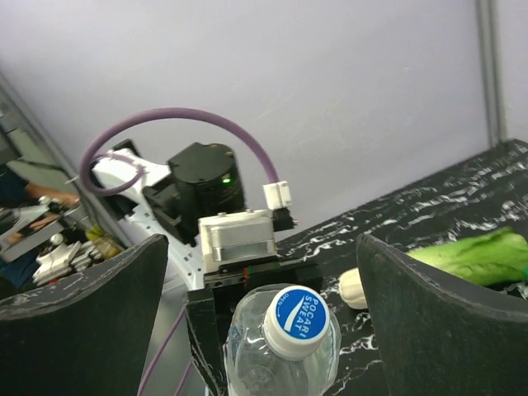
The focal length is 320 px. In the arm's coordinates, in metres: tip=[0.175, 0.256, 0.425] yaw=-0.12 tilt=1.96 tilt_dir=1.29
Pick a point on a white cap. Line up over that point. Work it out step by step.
White cap: at (298, 315)
Where the gripper would land: below the image
Gap right in the image: about 0.004 m
Gap up in the image: about -0.014 m, after correcting for the viewing angle (in raw pixels, the point is above the landing spot)
Image right, in the arm's axes = (cos(yaw), sin(yaw)) = (cos(-0.12), sin(-0.12)) = (0.993, -0.120)
Image up, in the arm's axes = (-sin(yaw), cos(yaw)) = (0.120, 0.993)
Move = gap right * image right + gap up * image up = 0.004 * (0.993, -0.120) + (-0.014) * (0.120, 0.993) = (0.002, -0.014) m
Target = tip + move = (0.175, 0.256) + (0.002, -0.014) = (0.177, 0.242) m
Length of the move = sqrt(0.002^2 + (-0.014)^2) = 0.014 m
Lined up to begin with (within 0.02 m)? 0.014 < 0.02, so yes
